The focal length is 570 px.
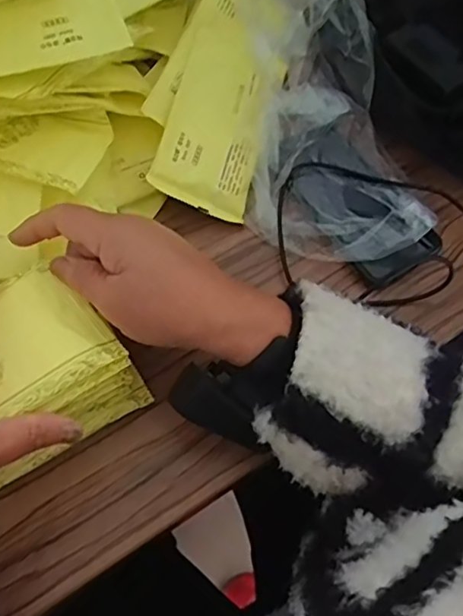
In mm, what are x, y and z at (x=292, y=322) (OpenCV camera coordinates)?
(35, 8, 326)

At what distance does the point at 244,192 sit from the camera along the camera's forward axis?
1.532ft

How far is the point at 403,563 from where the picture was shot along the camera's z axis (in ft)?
0.90

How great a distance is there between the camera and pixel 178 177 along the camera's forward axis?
0.44 m

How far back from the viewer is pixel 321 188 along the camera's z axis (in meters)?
0.47

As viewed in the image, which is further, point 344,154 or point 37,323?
point 344,154

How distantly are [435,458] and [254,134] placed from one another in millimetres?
288

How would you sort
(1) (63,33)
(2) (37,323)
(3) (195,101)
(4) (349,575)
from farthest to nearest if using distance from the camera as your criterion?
(3) (195,101), (1) (63,33), (2) (37,323), (4) (349,575)

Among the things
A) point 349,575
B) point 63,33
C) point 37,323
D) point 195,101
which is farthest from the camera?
point 195,101

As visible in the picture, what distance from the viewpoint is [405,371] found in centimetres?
32.9

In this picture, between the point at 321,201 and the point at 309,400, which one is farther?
the point at 321,201

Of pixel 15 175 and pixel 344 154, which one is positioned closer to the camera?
pixel 15 175

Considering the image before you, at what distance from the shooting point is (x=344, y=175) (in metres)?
0.48

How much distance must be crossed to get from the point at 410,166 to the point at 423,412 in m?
0.27

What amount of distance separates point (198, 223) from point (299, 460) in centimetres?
20.8

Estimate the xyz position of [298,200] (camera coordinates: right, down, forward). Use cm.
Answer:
(5.5, -8.9, 46.7)

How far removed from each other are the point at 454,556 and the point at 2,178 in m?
0.36

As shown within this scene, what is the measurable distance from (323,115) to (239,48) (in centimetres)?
8.9

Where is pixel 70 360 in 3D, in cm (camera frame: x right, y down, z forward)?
(-9.1, 2.9, 33.3)

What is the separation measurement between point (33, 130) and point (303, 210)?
214mm

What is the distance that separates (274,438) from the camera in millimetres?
324

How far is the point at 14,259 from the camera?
15.80 inches

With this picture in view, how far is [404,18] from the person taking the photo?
0.55 meters
